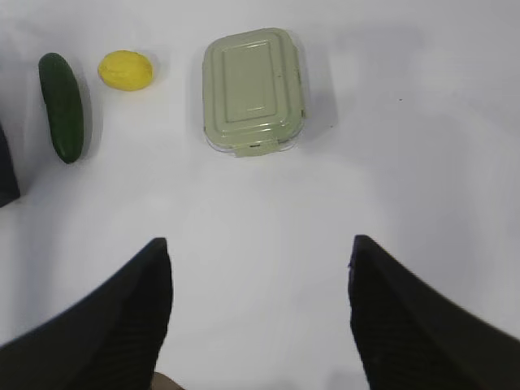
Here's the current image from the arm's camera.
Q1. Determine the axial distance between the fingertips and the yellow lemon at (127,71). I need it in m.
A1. 0.407

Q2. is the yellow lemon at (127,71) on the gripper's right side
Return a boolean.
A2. False

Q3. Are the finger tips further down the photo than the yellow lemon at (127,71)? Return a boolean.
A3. True

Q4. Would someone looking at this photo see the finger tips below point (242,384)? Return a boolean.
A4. False

